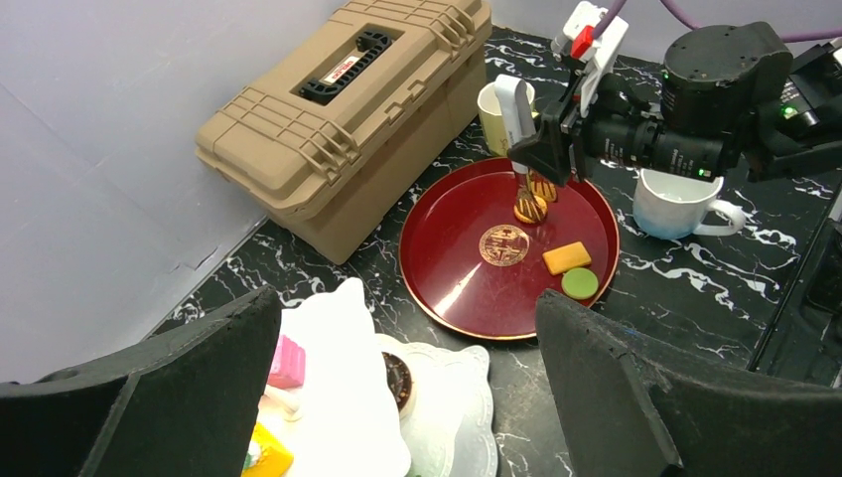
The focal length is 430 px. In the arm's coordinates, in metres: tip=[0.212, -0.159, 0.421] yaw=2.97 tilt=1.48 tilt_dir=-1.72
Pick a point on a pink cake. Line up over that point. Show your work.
Pink cake: pixel (288, 362)
Going straight down, the gripper lands at: (489, 457)
Error right in the image: about -0.118 m
Error up in the image: about 0.029 m
Image right, in the arm's axes = (cos(yaw), sin(yaw)) = (cos(2.97), sin(2.97)) = (-0.985, 0.171)
Image up, in the arm's axes = (-sin(yaw), cos(yaw)) = (-0.171, -0.985)
Move = error right * image right + error up * image up = -0.118 * (-0.985, 0.171) + 0.029 * (-0.171, -0.985) = (0.111, -0.049) m
New position = tip + move = (0.212, -0.159) + (0.111, -0.049) = (0.323, -0.208) m
Distance to move = sqrt(0.111^2 + (-0.049)^2) = 0.121 m
Lined up before moving (within 0.02 m)? 0.121 >= 0.02, so no
